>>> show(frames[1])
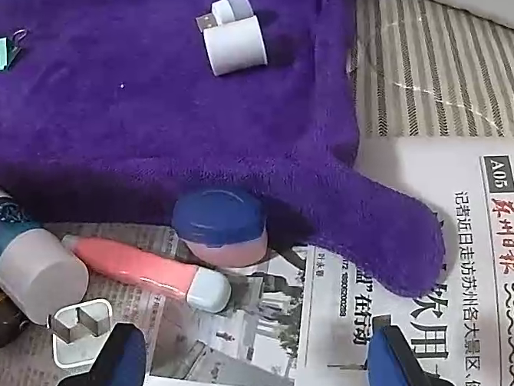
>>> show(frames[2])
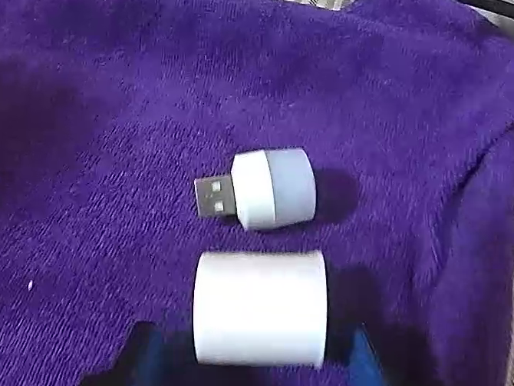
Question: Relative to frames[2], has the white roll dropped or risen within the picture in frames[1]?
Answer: risen

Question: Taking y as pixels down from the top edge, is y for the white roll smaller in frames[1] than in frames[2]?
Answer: yes

